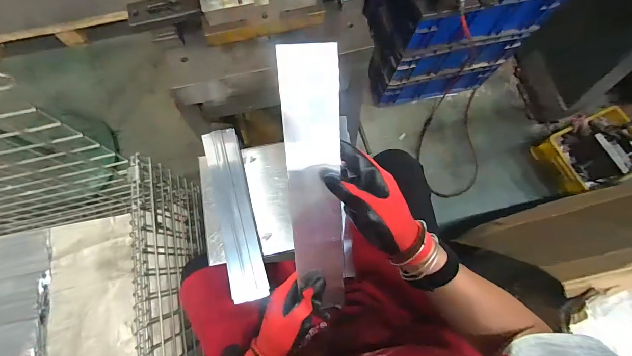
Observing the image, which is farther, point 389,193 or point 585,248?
point 585,248

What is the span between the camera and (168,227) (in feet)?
2.585

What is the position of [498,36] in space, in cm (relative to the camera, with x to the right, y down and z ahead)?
(58.4, -45.0, 96.8)

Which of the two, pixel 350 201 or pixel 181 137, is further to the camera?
pixel 181 137

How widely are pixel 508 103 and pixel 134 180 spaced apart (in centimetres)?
129.2

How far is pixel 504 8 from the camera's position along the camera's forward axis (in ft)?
2.757

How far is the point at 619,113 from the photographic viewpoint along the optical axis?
111.5cm

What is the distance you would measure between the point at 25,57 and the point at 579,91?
208.9 cm

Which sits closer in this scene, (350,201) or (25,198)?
(350,201)

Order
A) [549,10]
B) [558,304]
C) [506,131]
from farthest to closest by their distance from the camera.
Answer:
[506,131], [549,10], [558,304]

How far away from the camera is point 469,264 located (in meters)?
0.637

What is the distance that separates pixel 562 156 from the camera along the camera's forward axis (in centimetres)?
111.6

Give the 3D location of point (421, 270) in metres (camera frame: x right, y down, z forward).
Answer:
(0.119, 0.105, 0.344)

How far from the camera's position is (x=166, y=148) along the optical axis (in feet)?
4.133

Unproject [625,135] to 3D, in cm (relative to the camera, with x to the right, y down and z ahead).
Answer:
(104.8, -14.2, 102.6)

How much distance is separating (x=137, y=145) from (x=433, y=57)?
3.748ft

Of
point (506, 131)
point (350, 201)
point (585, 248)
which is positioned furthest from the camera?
point (506, 131)

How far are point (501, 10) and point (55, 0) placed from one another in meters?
1.608

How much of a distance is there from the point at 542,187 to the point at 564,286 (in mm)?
823

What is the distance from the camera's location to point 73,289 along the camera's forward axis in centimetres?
91.1

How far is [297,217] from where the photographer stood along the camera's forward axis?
13.88 inches

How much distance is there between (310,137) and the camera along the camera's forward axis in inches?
13.04

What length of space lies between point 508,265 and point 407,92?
804mm
